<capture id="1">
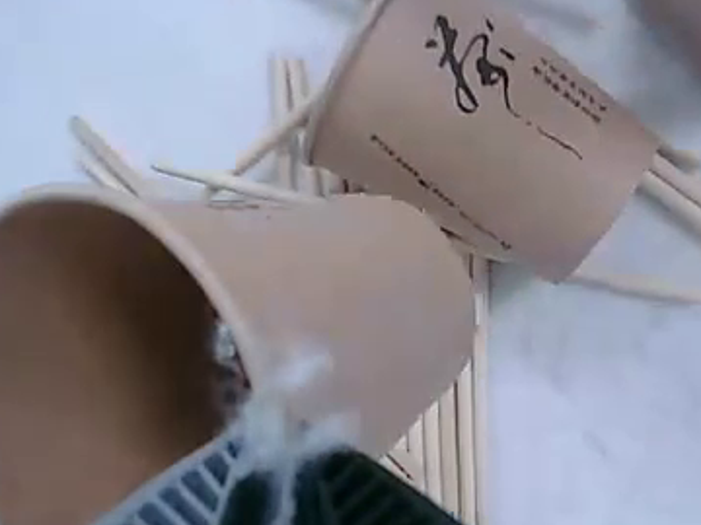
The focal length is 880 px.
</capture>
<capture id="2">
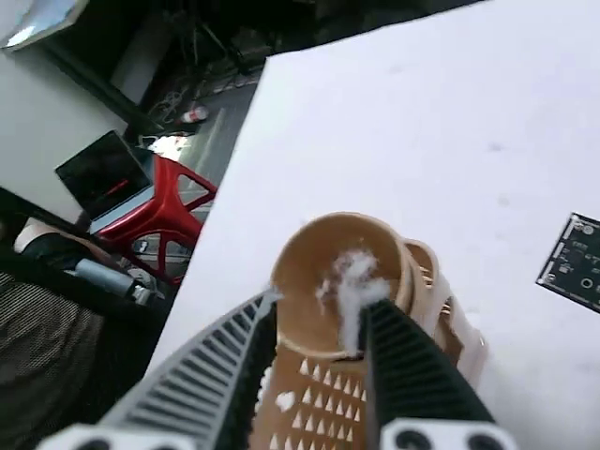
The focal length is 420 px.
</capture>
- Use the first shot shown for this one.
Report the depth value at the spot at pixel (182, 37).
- About 34.2 centimetres
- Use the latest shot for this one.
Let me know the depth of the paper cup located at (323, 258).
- About 23.4 centimetres
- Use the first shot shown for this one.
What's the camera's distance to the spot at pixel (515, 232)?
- About 24.6 centimetres
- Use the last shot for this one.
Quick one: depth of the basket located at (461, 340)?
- About 27.0 centimetres
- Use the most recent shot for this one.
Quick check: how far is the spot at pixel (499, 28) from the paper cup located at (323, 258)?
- About 39.6 centimetres
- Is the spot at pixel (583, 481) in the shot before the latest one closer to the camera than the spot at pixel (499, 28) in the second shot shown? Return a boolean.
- True
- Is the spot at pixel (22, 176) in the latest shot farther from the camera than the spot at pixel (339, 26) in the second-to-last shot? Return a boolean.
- True
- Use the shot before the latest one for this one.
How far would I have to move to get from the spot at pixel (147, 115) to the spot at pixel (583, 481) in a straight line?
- About 21.0 centimetres
